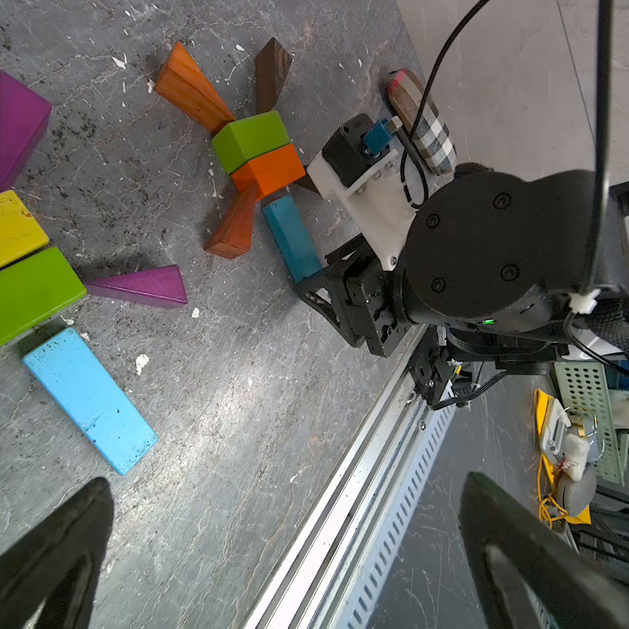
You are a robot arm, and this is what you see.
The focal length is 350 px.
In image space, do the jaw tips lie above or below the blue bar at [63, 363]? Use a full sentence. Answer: In the image, the jaw tips are below the blue bar at [63, 363].
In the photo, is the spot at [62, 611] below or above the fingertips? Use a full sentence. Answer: In the photo, the spot at [62, 611] is below the fingertips.
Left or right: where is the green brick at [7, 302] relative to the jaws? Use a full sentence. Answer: To center on the green brick at [7, 302], the arm must translate left.
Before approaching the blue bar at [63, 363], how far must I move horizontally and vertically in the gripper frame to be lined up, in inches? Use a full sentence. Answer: The sideways and vertical offset from the gripper's axis to the blue bar at [63, 363] is 5.0 in left and 1.2 in down.
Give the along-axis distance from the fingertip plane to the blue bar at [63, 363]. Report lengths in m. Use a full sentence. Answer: Only counting the approach direction, the blue bar at [63, 363] is forward of the fingertip plane by 0.100 m.
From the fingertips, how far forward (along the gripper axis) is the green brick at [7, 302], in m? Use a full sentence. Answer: Depth-wise, along the approach, the green brick at [7, 302] lies in front of the fingers by 0.093 m.
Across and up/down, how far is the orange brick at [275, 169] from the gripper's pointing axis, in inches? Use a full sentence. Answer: The in-plane displacement from the gripper axis to the orange brick at [275, 169] amounts to 0.3 in left and 1.8 in up.
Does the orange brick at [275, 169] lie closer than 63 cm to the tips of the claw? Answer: Yep.
